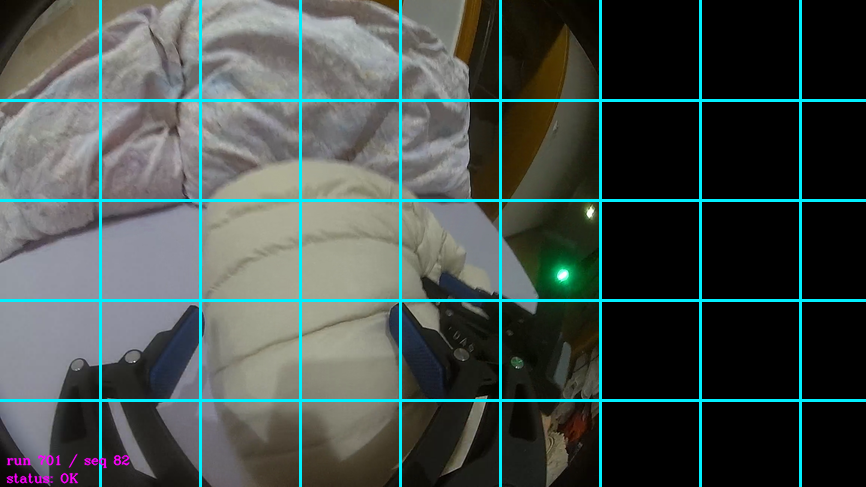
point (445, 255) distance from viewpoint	0.206m
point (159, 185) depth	0.264m
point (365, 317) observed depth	0.112m
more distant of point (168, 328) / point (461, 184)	point (461, 184)
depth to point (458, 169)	0.361m
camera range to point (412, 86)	0.269m
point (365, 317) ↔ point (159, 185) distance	0.294m
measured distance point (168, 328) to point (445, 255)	0.283m
